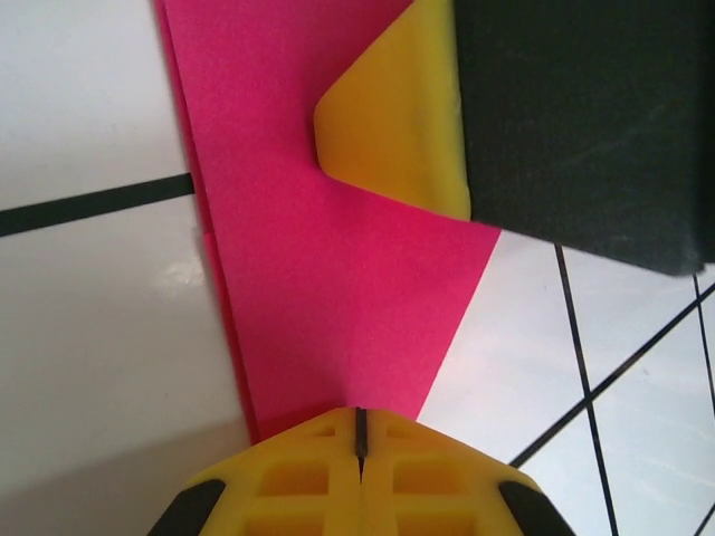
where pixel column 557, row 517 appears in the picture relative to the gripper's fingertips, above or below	Below
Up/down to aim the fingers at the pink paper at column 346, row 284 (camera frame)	Up
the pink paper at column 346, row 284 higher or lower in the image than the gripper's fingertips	Higher
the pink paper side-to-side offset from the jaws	Left by 0.3 cm
